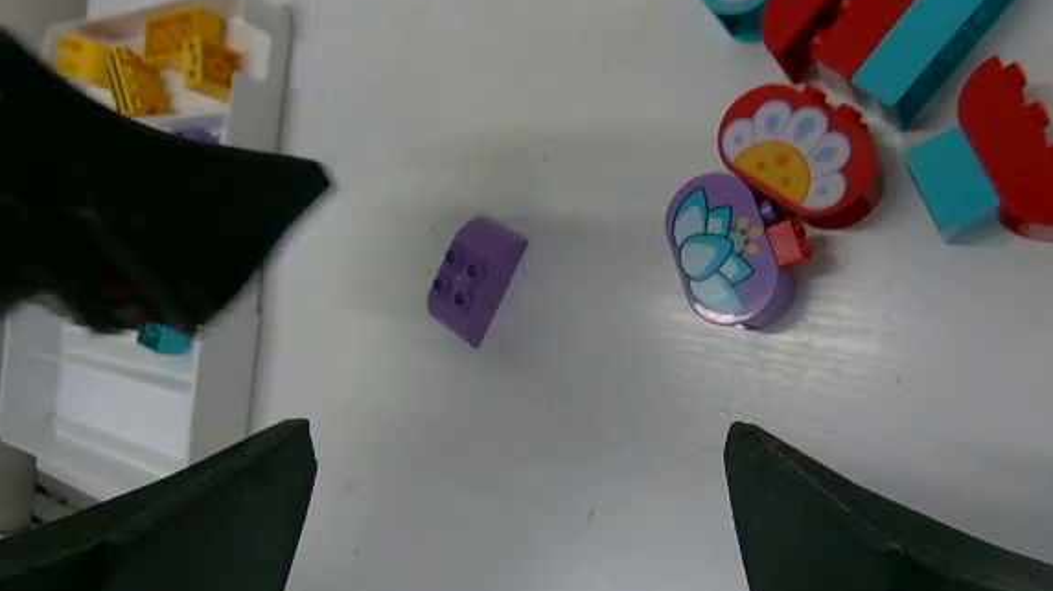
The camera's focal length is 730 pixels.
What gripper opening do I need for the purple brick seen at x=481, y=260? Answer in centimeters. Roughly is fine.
I'd say 3 cm.
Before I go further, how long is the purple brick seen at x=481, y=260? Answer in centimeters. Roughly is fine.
I'd say 6 cm.
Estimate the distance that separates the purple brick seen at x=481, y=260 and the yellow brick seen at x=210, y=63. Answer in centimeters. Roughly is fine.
27 cm
